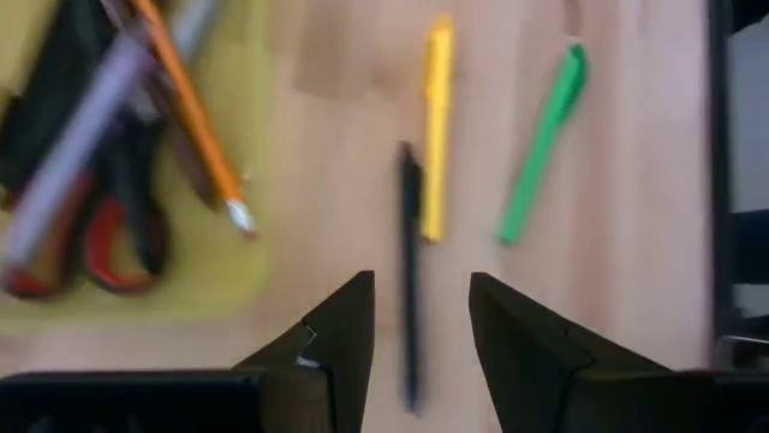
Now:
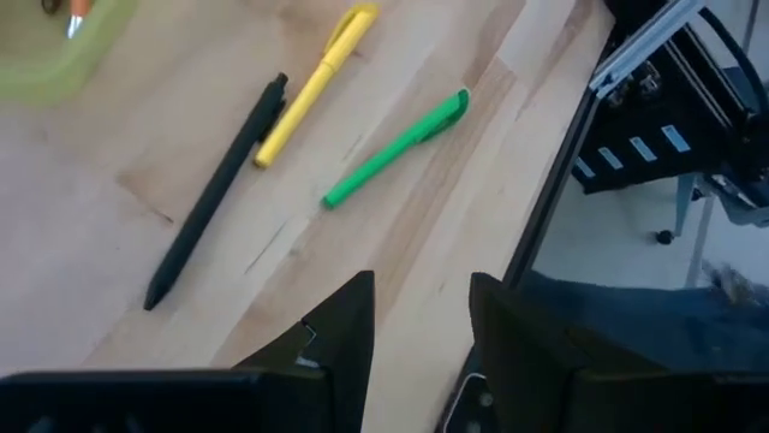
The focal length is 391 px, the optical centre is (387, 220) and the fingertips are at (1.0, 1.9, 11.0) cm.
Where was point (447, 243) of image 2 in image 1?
[633, 213]
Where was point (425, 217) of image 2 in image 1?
[600, 199]
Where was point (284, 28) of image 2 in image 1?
[381, 94]
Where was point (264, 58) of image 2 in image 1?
[380, 135]
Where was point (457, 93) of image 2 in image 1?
[570, 52]
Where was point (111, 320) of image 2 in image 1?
out of view
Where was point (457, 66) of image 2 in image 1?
[553, 23]
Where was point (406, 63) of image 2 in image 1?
[505, 52]
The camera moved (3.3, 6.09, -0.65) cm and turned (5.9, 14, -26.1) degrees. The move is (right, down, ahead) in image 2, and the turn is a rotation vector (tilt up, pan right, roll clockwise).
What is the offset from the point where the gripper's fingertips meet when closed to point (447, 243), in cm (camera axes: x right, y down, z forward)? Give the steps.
Same point in image 1: (633, 213)
Lens distortion: small
With the camera's turn undone = (633, 213) rotated by (-5.9, -14, 26.1) degrees = (493, 330)
Disparity in y = 330 - 243 = 87 px
Pixels from centre = 330 - 220 = 110 px
Depth = (focal length × move down - pixels from centre × move ahead) / disparity = (391 × 6.09 - 110 × (-0.65)) / 87 = (2381.19 - (-71.5)) / 87 = 2452.69 / 87 = 28.2 cm
Right of the camera = (x - centre x) × depth / focal length = (447 - 387) × 28.2 / 391 = 4.3 cm
Down from the camera = (y - centre y) × depth / focal length = (243 - 220) × 28.2 / 391 = 1.7 cm
Offset = (right, down, depth) - fingertips = (4.3, 1.7, 28.2) - (1.0, 1.9, 11.0) = (3.3, -0.2, 17.2) cm
Is that point where the fingertips would close? no
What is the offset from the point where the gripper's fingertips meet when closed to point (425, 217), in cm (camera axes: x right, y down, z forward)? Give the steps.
Same point in image 1: (600, 199)
Lens distortion: small
With the camera's turn undone = (600, 199) rotated by (-5.9, -14, 26.1) degrees = (473, 306)
Disparity in y = 306 - 217 = 89 px
Pixels from centre = 306 - 220 = 86 px
Depth = (focal length × move down - pixels from centre × move ahead) / disparity = (391 × 6.09 - 86 × (-0.65)) / 89 = (2381.19 - (-55.9)) / 89 = 2437.09 / 89 = 27.4 cm
Right of the camera = (x - centre x) × depth / focal length = (425 - 387) × 27.4 / 391 = 2.7 cm
Down from the camera = (y - centre y) × depth / focal length = (217 - 220) × 27.4 / 391 = -0.2 cm
Offset = (right, down, depth) - fingertips = (2.7, -0.2, 27.4) - (1.0, 1.9, 11.0) = (1.7, -2.1, 16.4) cm
Is that point where the fingertips would close? no
